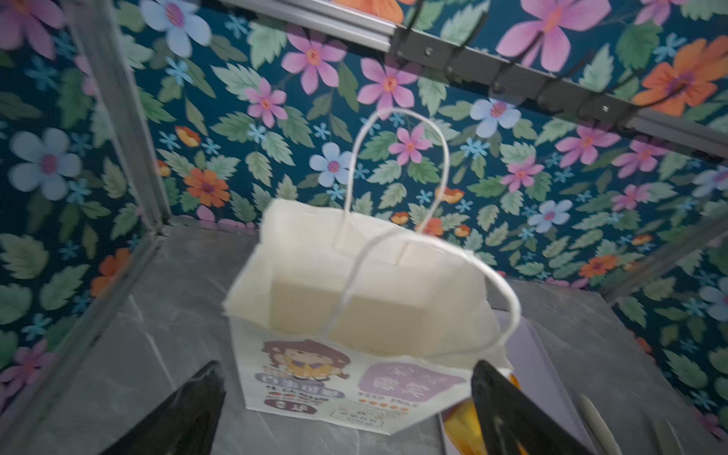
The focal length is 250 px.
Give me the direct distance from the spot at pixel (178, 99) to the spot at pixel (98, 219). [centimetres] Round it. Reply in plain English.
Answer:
About 23 cm.
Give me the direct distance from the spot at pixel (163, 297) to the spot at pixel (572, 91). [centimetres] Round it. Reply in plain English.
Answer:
About 70 cm.
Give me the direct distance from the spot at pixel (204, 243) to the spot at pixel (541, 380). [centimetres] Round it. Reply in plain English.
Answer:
About 71 cm.
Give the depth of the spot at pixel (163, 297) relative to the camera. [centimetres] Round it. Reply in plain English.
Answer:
It's 42 cm away.
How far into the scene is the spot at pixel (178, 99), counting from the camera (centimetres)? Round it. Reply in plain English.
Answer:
Close to 42 cm.
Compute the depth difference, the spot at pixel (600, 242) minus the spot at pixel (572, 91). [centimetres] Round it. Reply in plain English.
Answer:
by 25 cm
